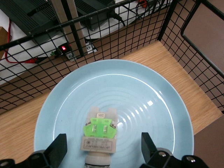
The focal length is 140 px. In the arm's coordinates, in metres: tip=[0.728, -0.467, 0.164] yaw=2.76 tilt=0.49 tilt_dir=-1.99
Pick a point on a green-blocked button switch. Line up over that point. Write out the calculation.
Green-blocked button switch: pixel (98, 135)
Where the gripper would land: (104, 136)
Error right in the image ~ -0.005 m
Error up in the image ~ 0.000 m
Image right, in the arm's axes = (cos(yaw), sin(yaw)) = (cos(2.76), sin(2.76)) = (-0.928, 0.372)
Image up, in the arm's axes = (-sin(yaw), cos(yaw)) = (-0.372, -0.928)
Move = error right * image right + error up * image up = -0.005 * (-0.928, 0.372) + 0.000 * (-0.372, -0.928) = (0.005, -0.002) m
Target = tip + move = (0.728, -0.467) + (0.005, -0.002) = (0.733, -0.469) m
Distance to move = sqrt(0.005**2 + (-0.002)**2) = 0.005 m
Lined up already (within 0.02 m)? 0.005 < 0.02, so yes
